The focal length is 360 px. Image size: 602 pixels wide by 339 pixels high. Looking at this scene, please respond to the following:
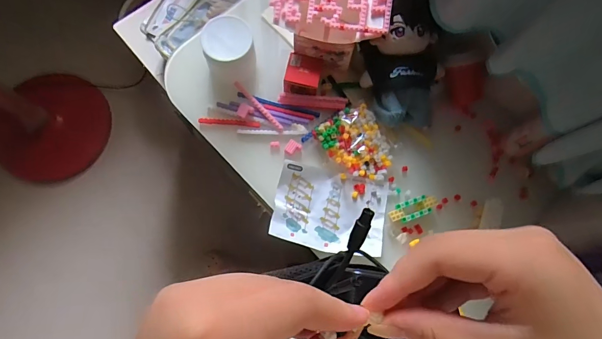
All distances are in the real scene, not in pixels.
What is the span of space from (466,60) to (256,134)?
34.6cm

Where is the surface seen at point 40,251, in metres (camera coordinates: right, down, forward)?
(-0.943, 0.298, 1.290)

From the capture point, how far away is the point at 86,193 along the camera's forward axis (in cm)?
133.1

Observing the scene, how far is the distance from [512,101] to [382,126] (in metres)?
0.215

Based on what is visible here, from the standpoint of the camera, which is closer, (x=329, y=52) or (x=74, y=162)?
(x=329, y=52)

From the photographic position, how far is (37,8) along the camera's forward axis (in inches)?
49.02

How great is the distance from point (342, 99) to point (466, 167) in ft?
0.739

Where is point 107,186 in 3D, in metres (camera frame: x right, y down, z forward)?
(-0.728, 0.064, 1.343)

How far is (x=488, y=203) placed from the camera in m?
0.533

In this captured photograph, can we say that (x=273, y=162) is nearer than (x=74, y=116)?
Yes

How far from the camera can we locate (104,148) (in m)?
1.333

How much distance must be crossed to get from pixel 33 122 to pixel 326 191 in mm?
1193

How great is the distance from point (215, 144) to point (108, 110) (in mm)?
969

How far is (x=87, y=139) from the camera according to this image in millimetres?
1311

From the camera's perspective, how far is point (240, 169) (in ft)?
1.828

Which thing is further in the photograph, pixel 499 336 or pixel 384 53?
pixel 384 53

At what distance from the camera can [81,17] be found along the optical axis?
1325 millimetres

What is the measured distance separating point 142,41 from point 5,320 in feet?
3.870

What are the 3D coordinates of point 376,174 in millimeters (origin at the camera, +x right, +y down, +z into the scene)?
(117, 8, 552)

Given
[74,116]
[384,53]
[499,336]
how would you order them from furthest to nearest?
[74,116], [384,53], [499,336]

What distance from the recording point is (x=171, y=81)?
0.576 meters

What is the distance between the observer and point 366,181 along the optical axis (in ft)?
1.802

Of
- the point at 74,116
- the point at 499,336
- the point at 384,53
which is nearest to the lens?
the point at 499,336
